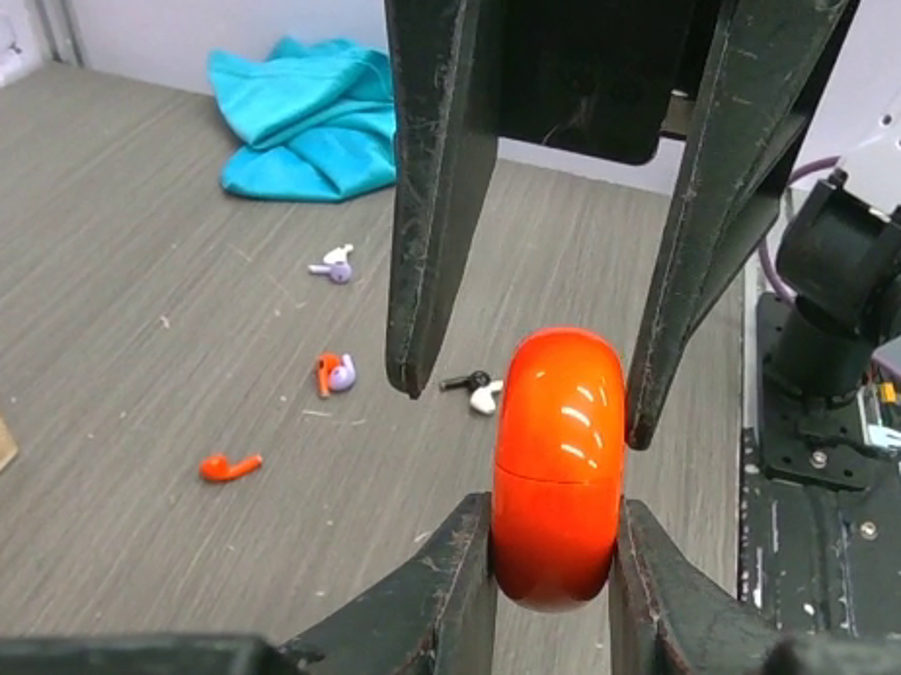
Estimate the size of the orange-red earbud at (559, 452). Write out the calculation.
True size ≈ 4.5 cm
Edges: (546, 610), (571, 328)
Size in pixels = √((571 − 546)² + (610 − 328)²) = 283 px
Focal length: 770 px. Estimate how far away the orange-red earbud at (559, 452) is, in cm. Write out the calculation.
Depth = focal length × true size / size in pixels = 770 × 4.5 / 283 = 12.2 cm
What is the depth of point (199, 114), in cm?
71.9
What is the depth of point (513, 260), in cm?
62.0
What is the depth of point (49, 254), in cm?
54.4
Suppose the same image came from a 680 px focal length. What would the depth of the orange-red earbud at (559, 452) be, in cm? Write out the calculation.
Depth = focal length × true size / size in pixels = 680 × 4.5 / 283 = 10.8 cm
